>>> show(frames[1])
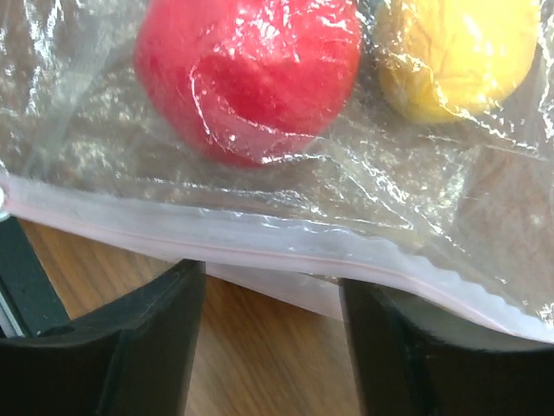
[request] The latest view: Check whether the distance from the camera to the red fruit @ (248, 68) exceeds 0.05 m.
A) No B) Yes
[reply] B) Yes
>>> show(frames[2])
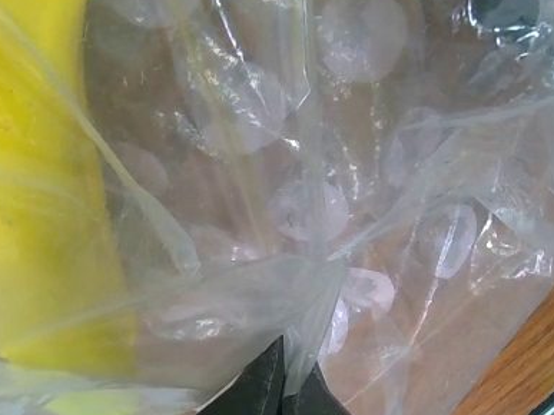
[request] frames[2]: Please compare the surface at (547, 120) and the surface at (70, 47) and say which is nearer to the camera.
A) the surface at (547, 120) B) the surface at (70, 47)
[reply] B) the surface at (70, 47)
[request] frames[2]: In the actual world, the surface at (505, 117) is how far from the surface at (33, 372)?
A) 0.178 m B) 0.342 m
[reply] A) 0.178 m
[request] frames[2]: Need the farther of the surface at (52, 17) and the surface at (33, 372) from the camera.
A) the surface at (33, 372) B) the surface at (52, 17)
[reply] A) the surface at (33, 372)
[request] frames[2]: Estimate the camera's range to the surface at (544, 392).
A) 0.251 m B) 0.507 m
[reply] A) 0.251 m
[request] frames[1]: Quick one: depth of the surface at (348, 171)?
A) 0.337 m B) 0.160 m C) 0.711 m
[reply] B) 0.160 m
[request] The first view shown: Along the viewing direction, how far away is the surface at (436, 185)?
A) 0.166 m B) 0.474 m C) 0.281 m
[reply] A) 0.166 m
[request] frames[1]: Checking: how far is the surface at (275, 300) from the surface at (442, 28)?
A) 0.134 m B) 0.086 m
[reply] A) 0.134 m
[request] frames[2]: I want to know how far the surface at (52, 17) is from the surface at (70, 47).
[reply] 0.009 m
